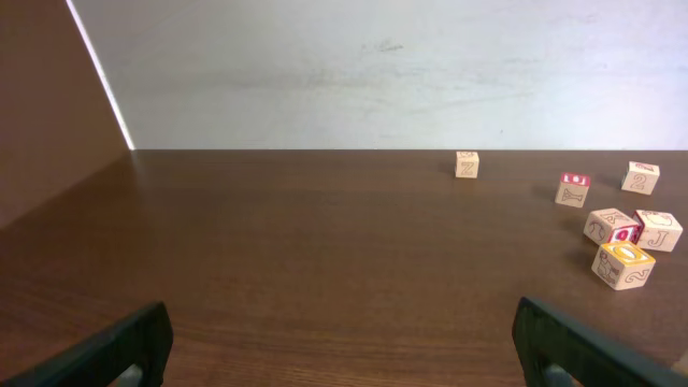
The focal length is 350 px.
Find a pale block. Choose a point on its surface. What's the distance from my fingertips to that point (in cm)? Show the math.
Where the fingertips would meet: at (341, 317), depth ≈ 9.5 cm
Pale block: at (621, 264), depth ≈ 30.1 cm
Ahead = object depth - fingertip depth = 30.1 - 9.5 = 20.6 cm
Right of the fingertips ≈ 24.2 cm
Down from the fingertips ≈ 2.8 cm
Distance = √(ahead² + right² + down²) = √(20.6² + 24.2² + 2.8²) = 31.9 cm
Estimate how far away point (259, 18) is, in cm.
55.1
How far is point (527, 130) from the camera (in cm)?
57.6
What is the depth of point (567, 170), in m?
0.510
